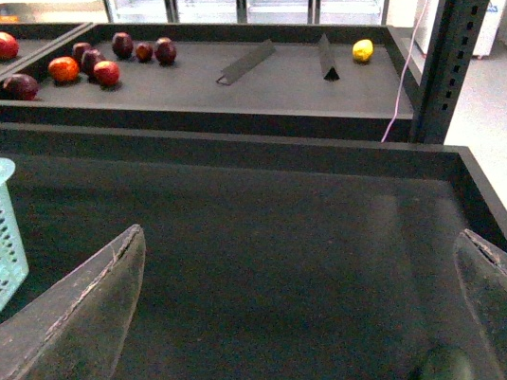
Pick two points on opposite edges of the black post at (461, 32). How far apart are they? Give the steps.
Real size: about 7.5 cm
Endpoints: (435, 24), (477, 38)
Size in the image = sqrt((477 - 435)^2 + (38 - 24)^2) = 44 px
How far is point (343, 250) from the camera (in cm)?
62.2
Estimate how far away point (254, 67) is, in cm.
131.7
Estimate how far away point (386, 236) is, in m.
0.65
